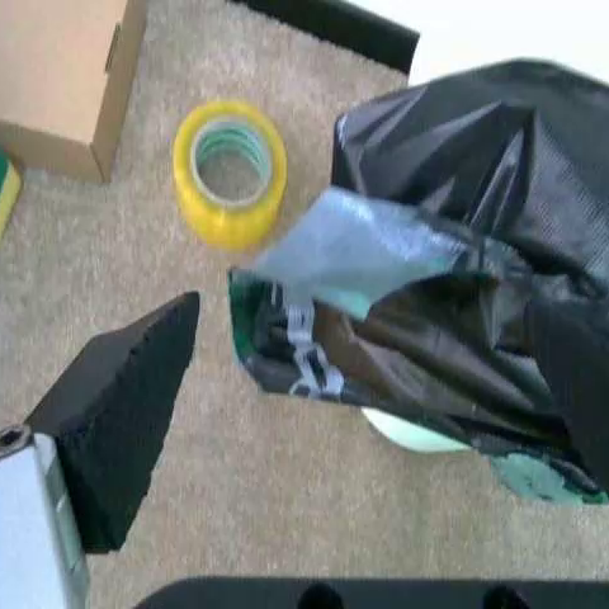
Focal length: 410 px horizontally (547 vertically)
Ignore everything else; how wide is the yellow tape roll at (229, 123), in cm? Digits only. 12
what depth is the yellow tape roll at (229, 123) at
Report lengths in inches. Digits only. 18
